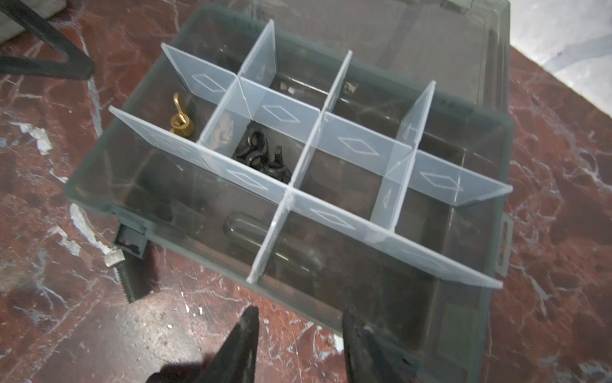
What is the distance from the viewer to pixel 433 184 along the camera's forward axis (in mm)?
186

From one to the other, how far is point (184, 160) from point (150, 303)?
12.0 centimetres

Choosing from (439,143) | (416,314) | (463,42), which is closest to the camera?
(416,314)

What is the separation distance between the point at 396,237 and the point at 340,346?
10.1 cm

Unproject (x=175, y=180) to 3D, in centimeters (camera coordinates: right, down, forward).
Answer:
(-11.6, -1.2, 20.5)

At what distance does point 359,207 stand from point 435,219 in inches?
2.84

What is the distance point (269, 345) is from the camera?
0.173 metres

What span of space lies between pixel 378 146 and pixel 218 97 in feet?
0.513

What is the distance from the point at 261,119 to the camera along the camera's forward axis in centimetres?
21.2

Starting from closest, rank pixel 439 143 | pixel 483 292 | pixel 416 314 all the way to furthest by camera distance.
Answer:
pixel 483 292 → pixel 416 314 → pixel 439 143

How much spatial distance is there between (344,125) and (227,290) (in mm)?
159

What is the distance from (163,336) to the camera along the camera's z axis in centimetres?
17.3

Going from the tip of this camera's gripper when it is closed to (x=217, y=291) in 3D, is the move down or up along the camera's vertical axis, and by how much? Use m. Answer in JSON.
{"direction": "down", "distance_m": 0.027}

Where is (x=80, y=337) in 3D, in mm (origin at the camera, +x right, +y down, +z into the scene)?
(-173, 107, 171)

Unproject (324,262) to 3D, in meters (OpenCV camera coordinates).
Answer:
(0.024, 0.057, 0.190)

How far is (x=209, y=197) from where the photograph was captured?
0.663 feet

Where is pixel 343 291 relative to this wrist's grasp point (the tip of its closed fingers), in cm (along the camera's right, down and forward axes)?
(4.0, 2.8, 9.0)

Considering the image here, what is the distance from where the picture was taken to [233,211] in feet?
0.653

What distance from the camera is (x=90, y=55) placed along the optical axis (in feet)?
0.800

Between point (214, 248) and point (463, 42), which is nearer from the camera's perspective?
point (214, 248)

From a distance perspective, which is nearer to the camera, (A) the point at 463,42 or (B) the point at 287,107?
(B) the point at 287,107

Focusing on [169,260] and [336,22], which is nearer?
[169,260]

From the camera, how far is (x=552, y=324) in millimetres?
184

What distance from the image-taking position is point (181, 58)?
0.182m

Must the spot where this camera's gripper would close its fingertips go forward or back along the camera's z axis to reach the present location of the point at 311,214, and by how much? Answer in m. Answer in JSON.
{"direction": "forward", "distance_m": 0.086}

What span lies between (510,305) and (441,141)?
0.491ft

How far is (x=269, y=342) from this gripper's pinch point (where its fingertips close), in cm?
10.3
